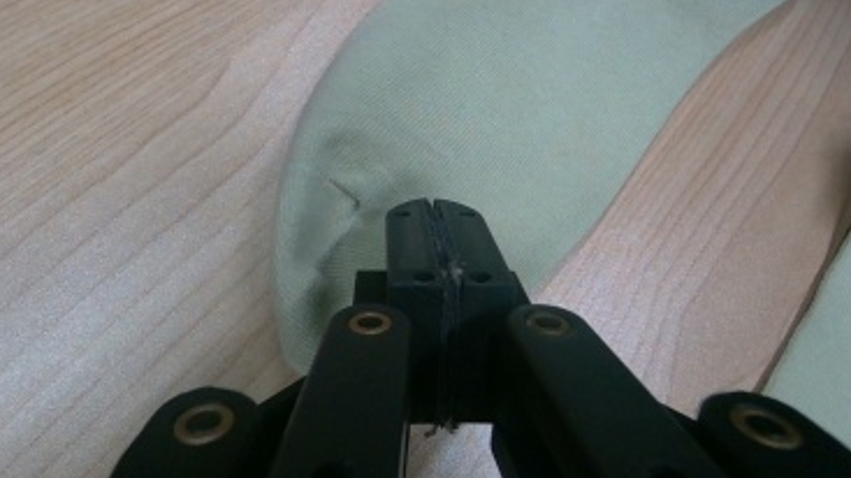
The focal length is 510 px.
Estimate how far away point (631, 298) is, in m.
0.117
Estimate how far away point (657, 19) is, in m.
0.144
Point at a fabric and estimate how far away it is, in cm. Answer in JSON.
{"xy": [511, 77], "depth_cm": 13.2}
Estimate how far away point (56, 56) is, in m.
0.117
